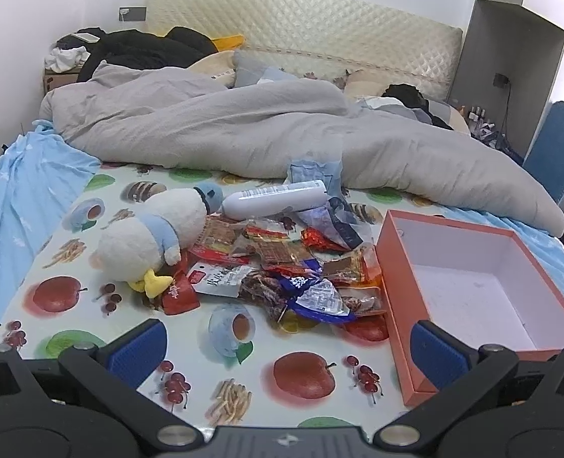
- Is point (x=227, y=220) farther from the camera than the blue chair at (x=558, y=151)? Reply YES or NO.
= NO
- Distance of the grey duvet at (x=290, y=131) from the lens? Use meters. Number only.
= 0.942
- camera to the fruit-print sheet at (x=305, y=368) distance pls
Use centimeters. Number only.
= 49.5
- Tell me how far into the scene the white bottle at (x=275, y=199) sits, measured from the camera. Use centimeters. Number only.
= 76.2
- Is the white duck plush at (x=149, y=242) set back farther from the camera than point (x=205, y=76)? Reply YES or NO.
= NO
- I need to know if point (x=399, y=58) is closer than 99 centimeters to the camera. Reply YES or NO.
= NO
